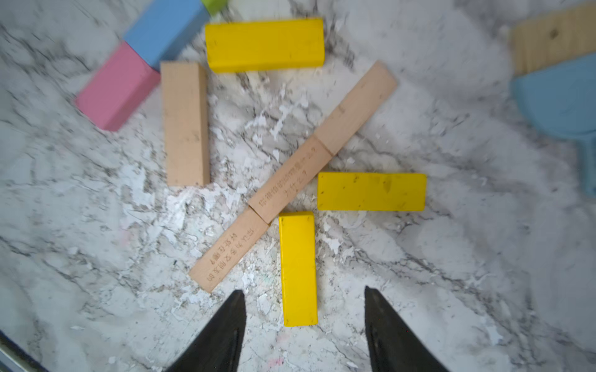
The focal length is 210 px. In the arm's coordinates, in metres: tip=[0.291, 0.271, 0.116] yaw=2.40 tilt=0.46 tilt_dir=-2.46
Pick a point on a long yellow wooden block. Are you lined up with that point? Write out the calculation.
Long yellow wooden block: at (298, 267)
Spot straight below the gripper: (293, 247)
Offset right in the image ≈ 0.004 m
Offset up in the image ≈ -0.016 m
Image right, in the arm's axes = (cos(yaw), sin(yaw)) = (cos(2.40), sin(2.40)) = (-0.737, 0.675)
Image up, in the arm's axes = (-sin(yaw), cos(yaw)) = (-0.675, -0.737)
Move = offset right × image right + offset up × image up = 0.004 × (-0.737, 0.675) + (-0.016) × (-0.675, -0.737) = (0.008, 0.014) m
Goal = tip + move = (0.291, 0.271) + (0.008, 0.014) = (0.299, 0.285) m
Length of the move = √(0.008² + 0.014²) = 0.016 m
Lined up (within 0.02 m)? 0.016 < 0.02, so yes
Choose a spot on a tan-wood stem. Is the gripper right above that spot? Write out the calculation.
Tan-wood stem: at (292, 176)
Spot straight below the gripper: (293, 247)
Offset right in the image ≈ -0.001 m
Offset up in the image ≈ 0.056 m
Image right, in the arm's axes = (cos(yaw), sin(yaw)) = (cos(2.40), sin(2.40)) = (-0.737, 0.675)
Image up, in the arm's axes = (-sin(yaw), cos(yaw)) = (-0.675, -0.737)
Move = offset right × image right + offset up × image up = -0.001 × (-0.737, 0.675) + 0.056 × (-0.675, -0.737) = (-0.037, -0.042) m
Goal = tip + move = (0.291, 0.271) + (-0.037, -0.042) = (0.254, 0.229) m
Length of the move = √((-0.037)² + (-0.042)²) = 0.056 m
Lined up (within 0.02 m)? 0.056 ≥ 0.02, so no
